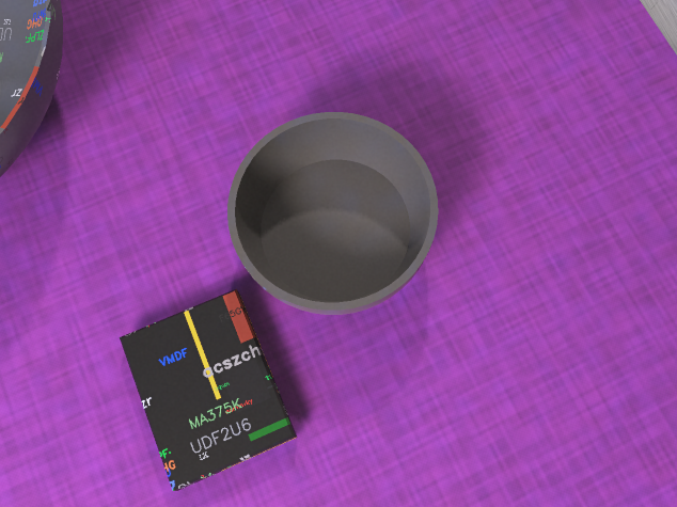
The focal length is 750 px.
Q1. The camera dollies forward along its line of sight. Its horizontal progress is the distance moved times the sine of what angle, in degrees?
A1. 17 deg

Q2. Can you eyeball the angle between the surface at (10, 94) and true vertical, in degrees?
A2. 62 deg

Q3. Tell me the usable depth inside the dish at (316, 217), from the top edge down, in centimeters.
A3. 2.3cm

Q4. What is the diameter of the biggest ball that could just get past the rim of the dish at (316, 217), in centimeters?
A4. 6.5cm

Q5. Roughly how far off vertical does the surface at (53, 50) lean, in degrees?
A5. 6 deg

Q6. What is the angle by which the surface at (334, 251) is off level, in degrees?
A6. 0 deg

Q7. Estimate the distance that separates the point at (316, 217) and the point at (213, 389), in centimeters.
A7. 7.1cm

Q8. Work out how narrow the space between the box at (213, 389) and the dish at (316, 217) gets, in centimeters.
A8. 0.9cm

